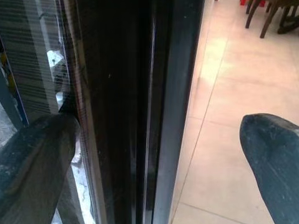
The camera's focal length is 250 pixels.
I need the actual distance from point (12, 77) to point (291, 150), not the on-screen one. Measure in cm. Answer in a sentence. The distance from point (12, 77) to point (291, 150) is 10.3 centimeters.
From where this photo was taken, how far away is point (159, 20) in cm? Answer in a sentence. From where the picture was taken, point (159, 20) is about 9.9 centimeters away.
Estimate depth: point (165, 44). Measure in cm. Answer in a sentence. Seen from the camera, point (165, 44) lies at a depth of 10.5 centimeters.
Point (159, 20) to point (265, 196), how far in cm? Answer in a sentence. Point (159, 20) and point (265, 196) are 7.4 centimeters apart.
